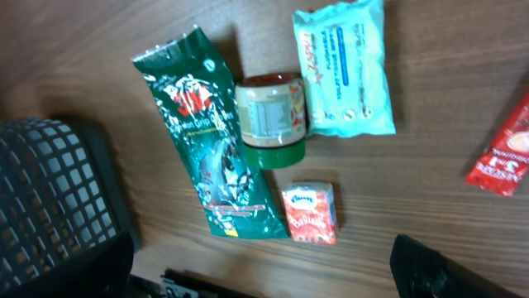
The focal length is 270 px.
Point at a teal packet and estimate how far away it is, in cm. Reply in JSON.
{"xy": [339, 31], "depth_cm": 22.1}
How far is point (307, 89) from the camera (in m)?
0.255
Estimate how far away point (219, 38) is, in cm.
31.2
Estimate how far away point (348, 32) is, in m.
0.219
